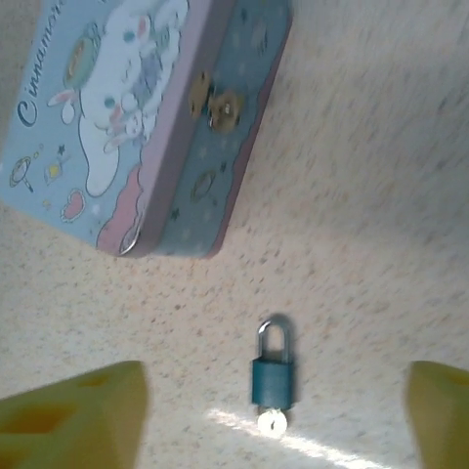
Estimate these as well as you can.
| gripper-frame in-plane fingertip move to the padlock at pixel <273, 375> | Left 0.1 cm, down 8.8 cm. |
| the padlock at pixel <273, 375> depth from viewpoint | 20.9 cm. |
